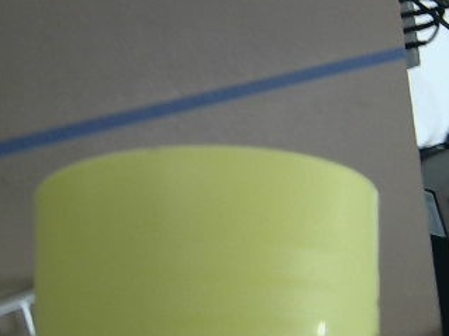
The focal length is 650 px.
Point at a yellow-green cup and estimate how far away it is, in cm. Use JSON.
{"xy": [207, 273], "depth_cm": 12.9}
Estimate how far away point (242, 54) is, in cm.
46.9
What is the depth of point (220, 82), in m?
0.463
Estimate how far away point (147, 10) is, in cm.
43.6
